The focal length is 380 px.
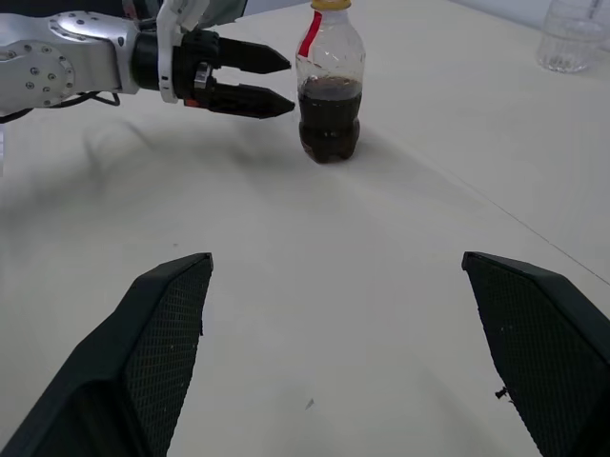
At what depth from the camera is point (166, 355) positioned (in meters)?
0.071

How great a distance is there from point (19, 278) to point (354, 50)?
32.5cm

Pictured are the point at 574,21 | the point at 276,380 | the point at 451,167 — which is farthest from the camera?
the point at 574,21

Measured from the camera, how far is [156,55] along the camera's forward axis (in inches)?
12.60

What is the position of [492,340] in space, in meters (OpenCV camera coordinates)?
(0.046, 0.026, 0.089)

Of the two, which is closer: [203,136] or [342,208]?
[342,208]

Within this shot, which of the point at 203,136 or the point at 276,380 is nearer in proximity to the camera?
the point at 276,380

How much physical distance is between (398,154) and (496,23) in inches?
17.20

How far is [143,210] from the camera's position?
33.5 cm

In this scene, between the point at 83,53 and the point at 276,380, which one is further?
the point at 83,53

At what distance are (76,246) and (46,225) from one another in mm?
47

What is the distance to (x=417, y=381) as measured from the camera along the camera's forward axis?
213mm

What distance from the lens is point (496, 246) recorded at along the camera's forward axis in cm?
28.7

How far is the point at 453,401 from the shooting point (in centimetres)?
19.7

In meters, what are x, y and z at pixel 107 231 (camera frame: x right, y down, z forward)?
(-0.164, 0.002, 0.319)

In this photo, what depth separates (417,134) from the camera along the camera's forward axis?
0.401m

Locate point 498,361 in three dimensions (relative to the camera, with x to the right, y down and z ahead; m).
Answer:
(0.046, 0.030, 0.085)

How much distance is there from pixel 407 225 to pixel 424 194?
44mm

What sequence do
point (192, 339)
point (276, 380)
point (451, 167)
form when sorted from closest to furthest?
point (192, 339) < point (276, 380) < point (451, 167)

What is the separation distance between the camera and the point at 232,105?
1.119ft

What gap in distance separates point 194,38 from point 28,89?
0.142 m

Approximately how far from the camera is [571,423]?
64 mm

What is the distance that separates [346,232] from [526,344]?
0.231 meters
